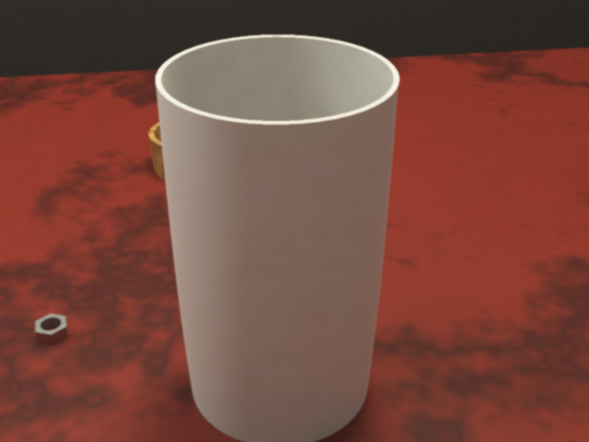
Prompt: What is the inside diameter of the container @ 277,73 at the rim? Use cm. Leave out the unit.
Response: 7.4

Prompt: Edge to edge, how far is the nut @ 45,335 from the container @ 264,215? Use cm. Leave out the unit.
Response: 6.0

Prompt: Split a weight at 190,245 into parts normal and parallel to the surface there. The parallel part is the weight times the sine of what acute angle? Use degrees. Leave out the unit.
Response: 89

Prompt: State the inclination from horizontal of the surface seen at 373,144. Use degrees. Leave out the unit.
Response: 90

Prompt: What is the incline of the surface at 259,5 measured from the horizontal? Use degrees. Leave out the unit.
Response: 90

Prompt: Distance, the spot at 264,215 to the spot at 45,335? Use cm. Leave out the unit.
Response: 14.8

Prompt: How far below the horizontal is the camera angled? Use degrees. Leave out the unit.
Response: 32

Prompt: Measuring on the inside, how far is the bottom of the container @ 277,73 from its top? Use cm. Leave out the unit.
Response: 12.9

